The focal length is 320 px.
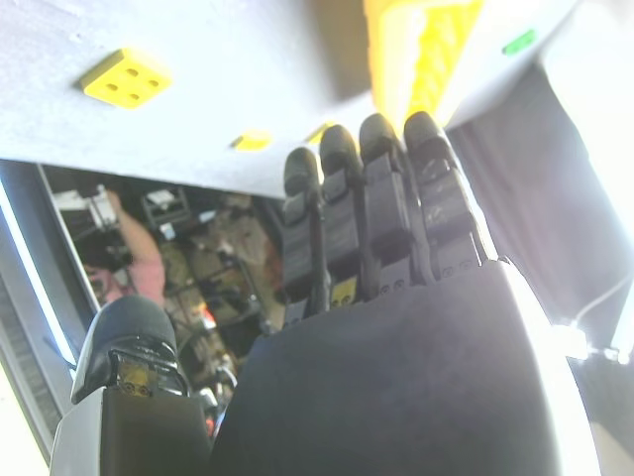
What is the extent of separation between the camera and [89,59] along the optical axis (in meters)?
0.19

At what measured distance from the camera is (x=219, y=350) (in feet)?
4.08

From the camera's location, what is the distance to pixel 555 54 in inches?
19.11

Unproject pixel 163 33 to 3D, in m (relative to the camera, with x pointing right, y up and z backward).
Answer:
(-0.107, 0.135, -0.196)

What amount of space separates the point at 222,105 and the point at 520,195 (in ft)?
1.91

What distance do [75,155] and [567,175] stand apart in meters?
0.68

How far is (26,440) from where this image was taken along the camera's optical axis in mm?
302

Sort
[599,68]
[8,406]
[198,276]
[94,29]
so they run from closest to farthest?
[94,29], [8,406], [599,68], [198,276]

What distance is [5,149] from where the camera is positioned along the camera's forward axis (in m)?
0.22

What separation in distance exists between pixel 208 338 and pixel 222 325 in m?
0.07

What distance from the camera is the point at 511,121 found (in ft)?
2.09

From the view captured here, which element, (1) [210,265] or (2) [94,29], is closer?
(2) [94,29]

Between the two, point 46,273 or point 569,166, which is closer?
point 46,273

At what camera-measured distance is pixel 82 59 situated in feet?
0.61

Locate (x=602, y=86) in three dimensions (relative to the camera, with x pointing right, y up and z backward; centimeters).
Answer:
(36.6, 23.2, -44.4)

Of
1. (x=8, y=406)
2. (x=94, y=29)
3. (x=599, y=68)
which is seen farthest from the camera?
(x=599, y=68)

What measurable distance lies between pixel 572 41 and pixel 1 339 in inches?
30.47

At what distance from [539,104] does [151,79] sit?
622mm

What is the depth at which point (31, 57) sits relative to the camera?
169mm

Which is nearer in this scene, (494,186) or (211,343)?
(494,186)

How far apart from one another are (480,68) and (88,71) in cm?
48.2

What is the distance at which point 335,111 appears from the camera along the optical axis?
39.7 cm

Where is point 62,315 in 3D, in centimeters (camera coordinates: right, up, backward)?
(-31.4, -7.0, -36.6)
